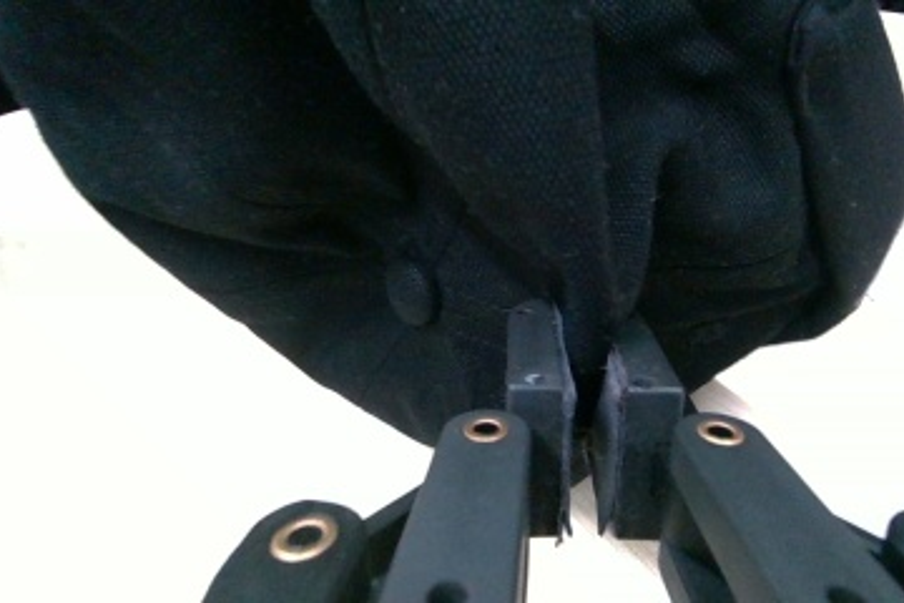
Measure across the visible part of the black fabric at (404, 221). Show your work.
True size ≈ 14.5 cm
Endpoints: (114, 221), (897, 221)
Apparent size = 897 − 114 = 783 px
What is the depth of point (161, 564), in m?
0.16
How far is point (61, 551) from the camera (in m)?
0.16
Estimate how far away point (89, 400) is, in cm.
20.7
